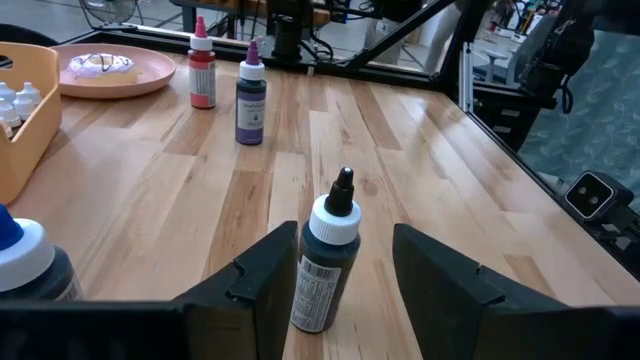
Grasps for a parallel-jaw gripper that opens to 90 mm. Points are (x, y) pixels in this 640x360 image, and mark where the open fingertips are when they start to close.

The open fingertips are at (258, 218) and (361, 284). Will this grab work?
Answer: No

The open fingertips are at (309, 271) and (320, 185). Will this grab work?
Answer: Yes

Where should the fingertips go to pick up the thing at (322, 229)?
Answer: [[290, 216], [376, 238]]

